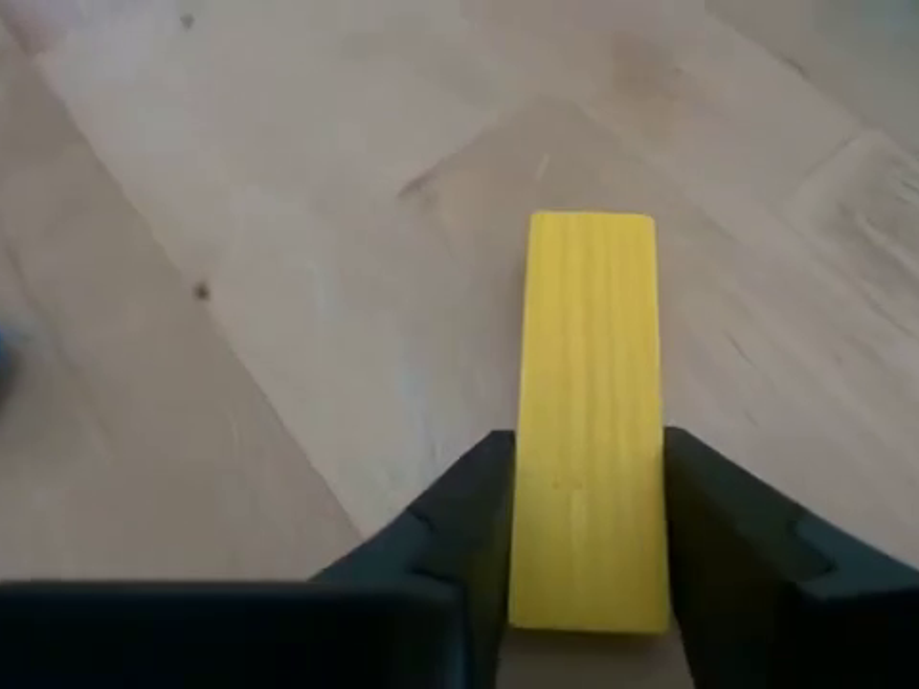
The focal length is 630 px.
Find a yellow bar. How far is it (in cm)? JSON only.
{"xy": [590, 577], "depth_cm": 8.6}
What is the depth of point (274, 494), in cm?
9.2
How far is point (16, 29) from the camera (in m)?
0.126
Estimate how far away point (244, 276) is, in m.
0.105
